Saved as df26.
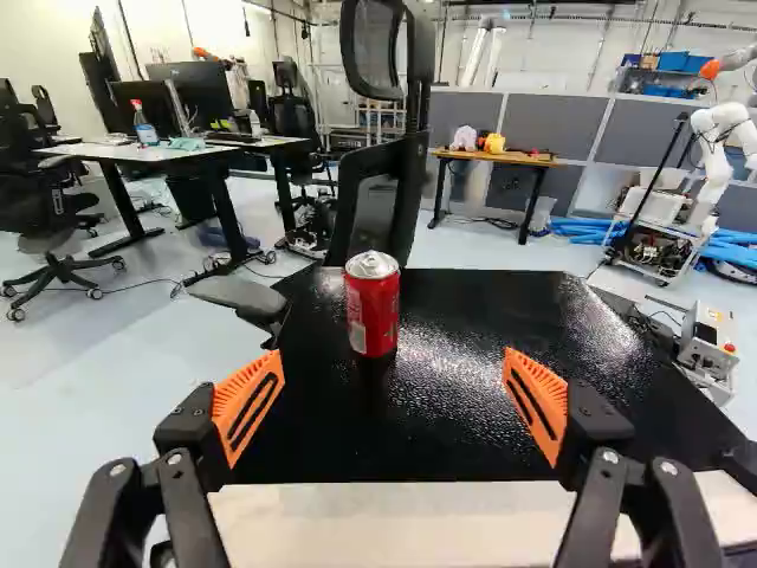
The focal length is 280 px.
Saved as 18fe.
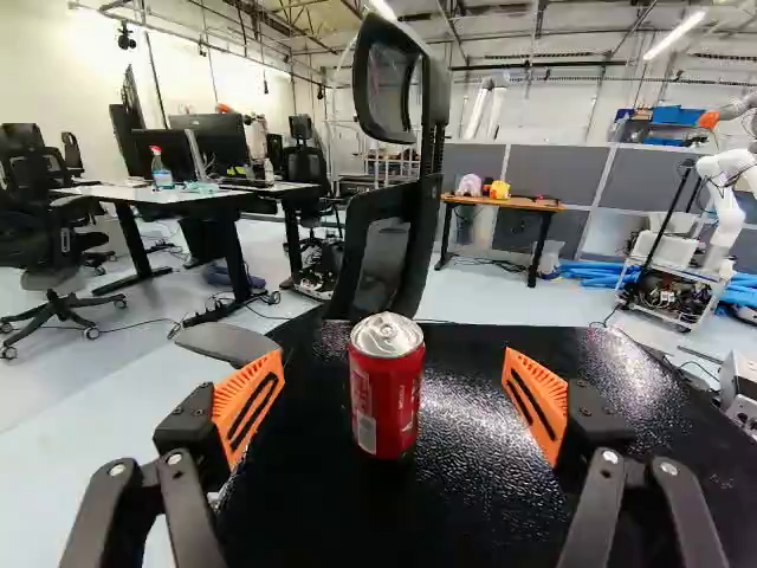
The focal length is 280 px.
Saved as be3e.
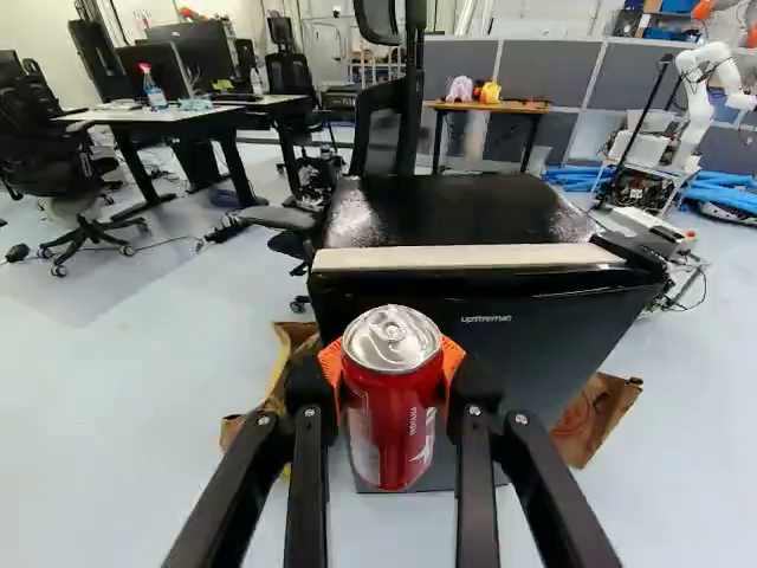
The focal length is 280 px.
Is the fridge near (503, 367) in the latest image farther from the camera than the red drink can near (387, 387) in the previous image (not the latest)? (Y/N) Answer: Y
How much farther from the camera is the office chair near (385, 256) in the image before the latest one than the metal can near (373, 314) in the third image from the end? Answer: 24.3 cm
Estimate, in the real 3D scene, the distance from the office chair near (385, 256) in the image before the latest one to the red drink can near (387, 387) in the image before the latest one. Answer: 35.9 cm
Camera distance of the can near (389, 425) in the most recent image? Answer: 15.1 cm
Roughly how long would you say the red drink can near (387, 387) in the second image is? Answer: 11.9 cm
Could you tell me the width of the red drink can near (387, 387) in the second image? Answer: 5.1 cm
